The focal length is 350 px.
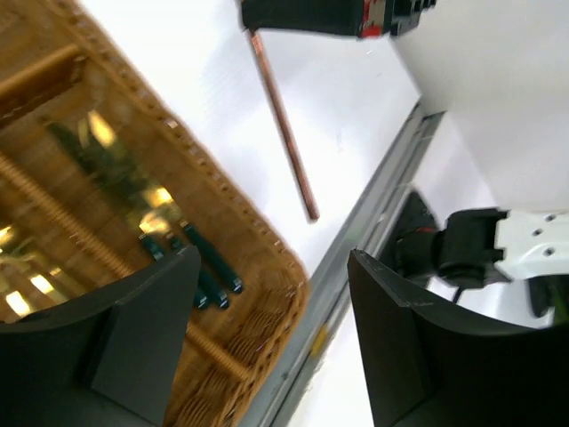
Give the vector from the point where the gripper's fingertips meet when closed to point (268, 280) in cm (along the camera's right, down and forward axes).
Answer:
(-1.0, 4.6, 19.4)

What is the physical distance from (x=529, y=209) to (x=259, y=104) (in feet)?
1.996

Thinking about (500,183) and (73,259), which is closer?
(73,259)

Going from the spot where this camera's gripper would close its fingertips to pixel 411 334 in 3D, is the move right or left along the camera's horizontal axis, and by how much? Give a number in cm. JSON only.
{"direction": "right", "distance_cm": 3.4}

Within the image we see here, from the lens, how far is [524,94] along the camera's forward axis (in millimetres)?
540

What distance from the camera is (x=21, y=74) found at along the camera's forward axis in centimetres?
20.6

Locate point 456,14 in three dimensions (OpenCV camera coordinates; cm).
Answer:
(25.3, -29.7, 50.7)

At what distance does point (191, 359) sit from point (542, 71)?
1.985 ft

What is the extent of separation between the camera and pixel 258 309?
339 mm

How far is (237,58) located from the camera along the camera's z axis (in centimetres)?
37.4

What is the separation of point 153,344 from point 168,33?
12.48 inches

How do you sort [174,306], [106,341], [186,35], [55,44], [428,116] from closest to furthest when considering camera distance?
1. [106,341]
2. [174,306]
3. [55,44]
4. [186,35]
5. [428,116]

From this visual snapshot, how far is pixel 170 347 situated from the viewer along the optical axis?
11.9cm

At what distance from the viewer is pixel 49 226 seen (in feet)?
0.820

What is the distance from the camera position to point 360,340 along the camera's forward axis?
0.126m

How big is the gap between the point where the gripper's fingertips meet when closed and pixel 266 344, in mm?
174

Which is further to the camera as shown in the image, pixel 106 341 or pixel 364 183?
pixel 364 183

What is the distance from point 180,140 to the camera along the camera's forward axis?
0.262 m

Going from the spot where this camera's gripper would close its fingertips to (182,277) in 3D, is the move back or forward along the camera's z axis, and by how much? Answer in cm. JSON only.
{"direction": "back", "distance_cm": 1.8}

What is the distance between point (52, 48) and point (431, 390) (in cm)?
31.5

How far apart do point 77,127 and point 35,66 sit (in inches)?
2.50

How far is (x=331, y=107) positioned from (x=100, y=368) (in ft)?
1.410

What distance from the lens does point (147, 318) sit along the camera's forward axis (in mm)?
99

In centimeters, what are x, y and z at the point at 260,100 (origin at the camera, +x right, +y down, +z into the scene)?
(-2.7, -12.8, 38.6)

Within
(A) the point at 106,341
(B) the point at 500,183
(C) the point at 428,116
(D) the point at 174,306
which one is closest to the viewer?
(A) the point at 106,341

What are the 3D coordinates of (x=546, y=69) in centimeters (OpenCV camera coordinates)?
(38.1, -21.4, 50.3)

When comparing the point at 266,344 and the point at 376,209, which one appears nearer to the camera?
the point at 266,344
